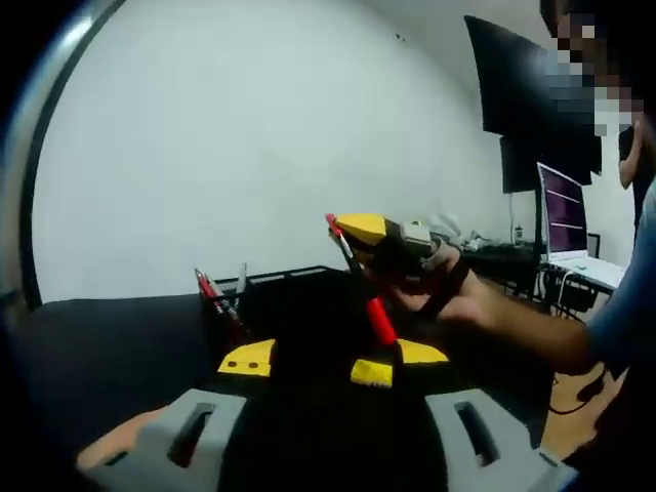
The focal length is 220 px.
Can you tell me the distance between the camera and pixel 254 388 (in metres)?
0.065

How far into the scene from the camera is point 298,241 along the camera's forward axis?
0.686 metres

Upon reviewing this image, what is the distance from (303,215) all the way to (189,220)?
0.353 m

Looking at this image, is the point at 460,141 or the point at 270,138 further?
the point at 460,141

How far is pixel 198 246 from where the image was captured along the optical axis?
501 millimetres

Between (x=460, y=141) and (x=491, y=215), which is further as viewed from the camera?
(x=491, y=215)

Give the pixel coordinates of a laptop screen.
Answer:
(562, 210)

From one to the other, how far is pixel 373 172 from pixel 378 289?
0.685 meters

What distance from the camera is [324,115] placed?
67.8 centimetres

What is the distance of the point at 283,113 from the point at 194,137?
29.2cm

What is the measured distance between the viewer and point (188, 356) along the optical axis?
229 mm

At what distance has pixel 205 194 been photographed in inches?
19.54

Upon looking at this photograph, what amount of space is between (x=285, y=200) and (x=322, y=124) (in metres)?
0.310

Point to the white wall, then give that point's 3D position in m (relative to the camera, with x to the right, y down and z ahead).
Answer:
(256, 133), at (-0.225, -0.336, 0.554)

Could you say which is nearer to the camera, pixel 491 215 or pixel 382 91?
pixel 382 91

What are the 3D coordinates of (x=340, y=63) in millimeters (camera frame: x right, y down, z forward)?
(34, -791, 685)

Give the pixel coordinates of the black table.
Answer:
(113, 338)

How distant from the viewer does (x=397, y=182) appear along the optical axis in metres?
0.929

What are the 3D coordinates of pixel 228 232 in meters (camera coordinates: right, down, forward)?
(-0.288, -0.041, 0.548)

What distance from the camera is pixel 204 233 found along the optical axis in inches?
20.01
